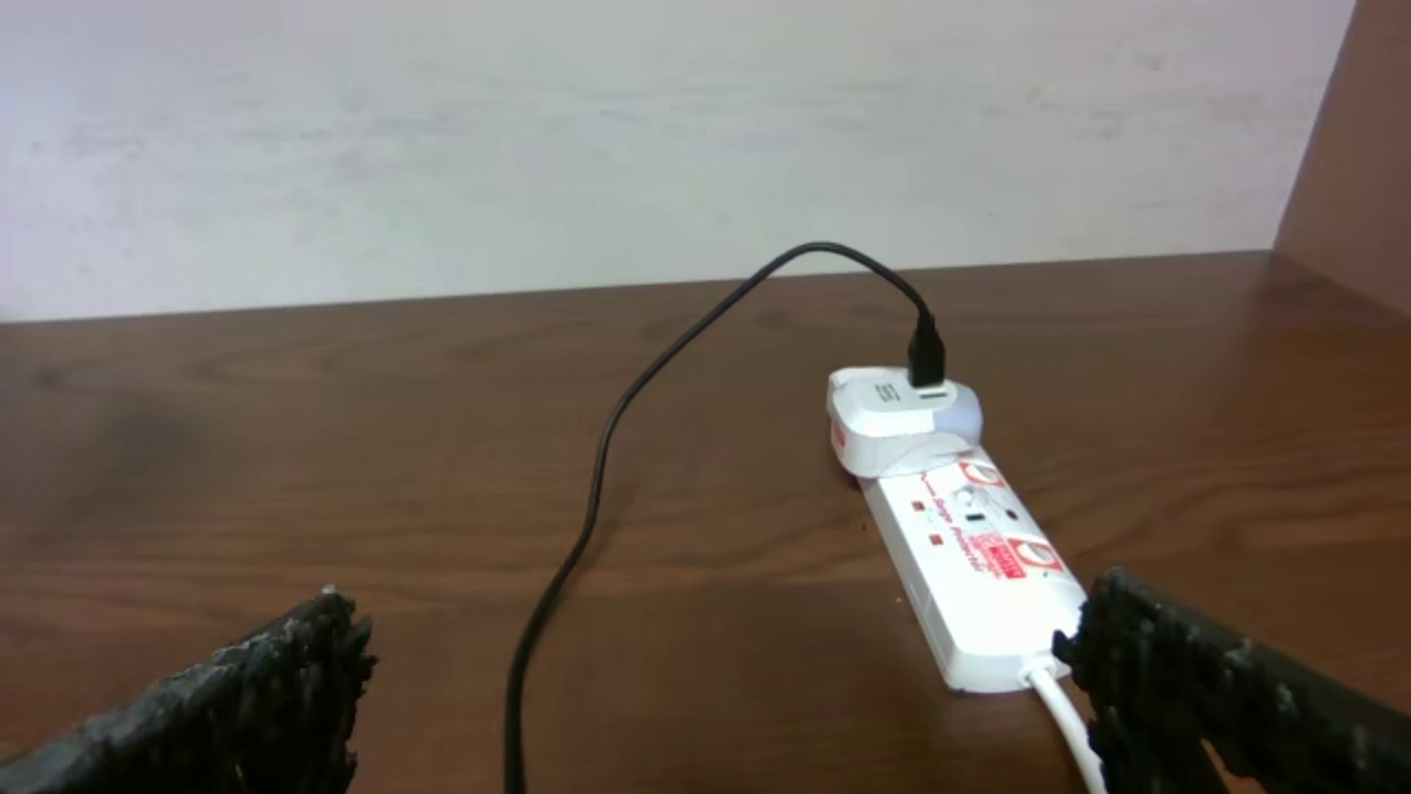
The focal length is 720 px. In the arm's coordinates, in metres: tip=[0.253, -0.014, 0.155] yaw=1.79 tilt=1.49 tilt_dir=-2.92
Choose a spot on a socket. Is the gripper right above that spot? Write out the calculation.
Socket: pixel (968, 550)
Going straight down, the gripper lands: below the picture
Error right in the picture ≈ 0.108 m
Error up in the picture ≈ 0.168 m
Picture right, in the arm's axes = (cos(yaw), sin(yaw)) = (cos(1.79), sin(1.79)) = (-0.217, 0.976)
Picture up, in the arm's axes = (-sin(yaw), cos(yaw)) = (-0.976, -0.217)
Move = error right × picture right + error up × picture up = 0.108 × (-0.217, 0.976) + 0.168 × (-0.976, -0.217) = (-0.187, 0.069) m
Target = tip + move = (0.253, -0.014) + (-0.187, 0.069) = (0.066, 0.055) m
Distance to move = √((-0.187)² + 0.069²) = 0.199 m
Lined up (within 0.02 m)? 0.199 ≥ 0.02, so no
